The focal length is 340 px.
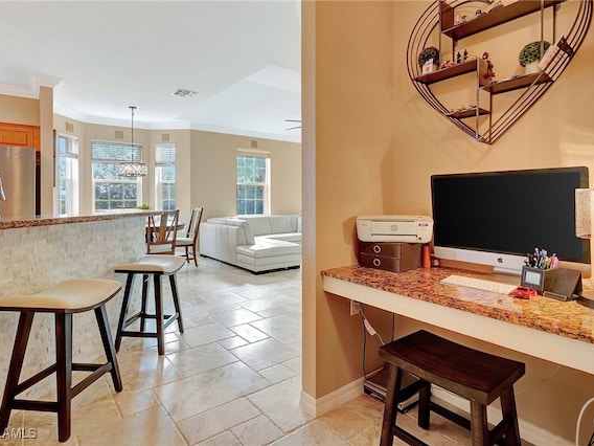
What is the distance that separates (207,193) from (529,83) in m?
6.33

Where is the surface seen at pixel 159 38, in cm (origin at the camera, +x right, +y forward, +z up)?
(-132, 326, 177)

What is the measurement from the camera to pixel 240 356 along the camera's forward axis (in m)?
2.60

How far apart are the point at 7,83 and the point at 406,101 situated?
17.3 ft

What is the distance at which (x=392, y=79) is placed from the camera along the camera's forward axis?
2.21 meters

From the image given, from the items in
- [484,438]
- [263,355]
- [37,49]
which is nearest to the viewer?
[484,438]

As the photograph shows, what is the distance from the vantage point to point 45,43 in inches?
135

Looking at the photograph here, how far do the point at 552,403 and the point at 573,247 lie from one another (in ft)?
2.53

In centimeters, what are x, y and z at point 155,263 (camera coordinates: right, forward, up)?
(-115, 276, -33)

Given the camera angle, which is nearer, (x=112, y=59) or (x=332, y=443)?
(x=332, y=443)

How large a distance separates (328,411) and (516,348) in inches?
44.3

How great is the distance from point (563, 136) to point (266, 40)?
8.84 ft

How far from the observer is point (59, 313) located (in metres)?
1.61

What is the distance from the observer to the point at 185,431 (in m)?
1.75

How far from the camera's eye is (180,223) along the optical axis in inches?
260

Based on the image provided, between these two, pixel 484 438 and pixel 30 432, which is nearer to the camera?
pixel 484 438

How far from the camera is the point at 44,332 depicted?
6.82 feet

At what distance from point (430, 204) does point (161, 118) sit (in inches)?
241

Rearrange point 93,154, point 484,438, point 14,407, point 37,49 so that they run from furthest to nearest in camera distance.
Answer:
point 93,154 → point 37,49 → point 14,407 → point 484,438

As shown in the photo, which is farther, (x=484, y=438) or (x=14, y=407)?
(x=14, y=407)

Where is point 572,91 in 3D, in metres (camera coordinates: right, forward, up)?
(1.21, 1.48, 0.58)

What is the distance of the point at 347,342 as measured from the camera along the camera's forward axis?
204 cm

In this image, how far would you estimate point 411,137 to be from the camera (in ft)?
7.01
